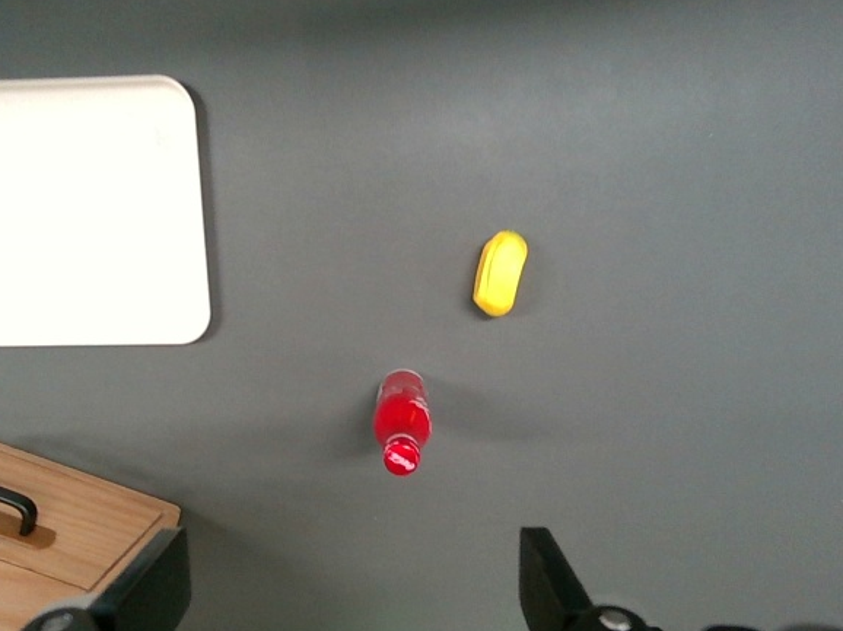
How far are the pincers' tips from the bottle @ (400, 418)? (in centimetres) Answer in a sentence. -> From the end effector fingertips to the bottle @ (400, 418) it is 31.0 centimetres.
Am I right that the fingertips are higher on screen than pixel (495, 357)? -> No.
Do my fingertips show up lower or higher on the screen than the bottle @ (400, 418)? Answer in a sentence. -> In the camera image, the fingertips appear lower than the bottle @ (400, 418).
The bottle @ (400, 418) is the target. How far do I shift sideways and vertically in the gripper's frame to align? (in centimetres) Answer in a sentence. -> Aligning the claw with the bottle @ (400, 418) in the gripper's own frame takes 2.2 centimetres right and 4.6 centimetres down.
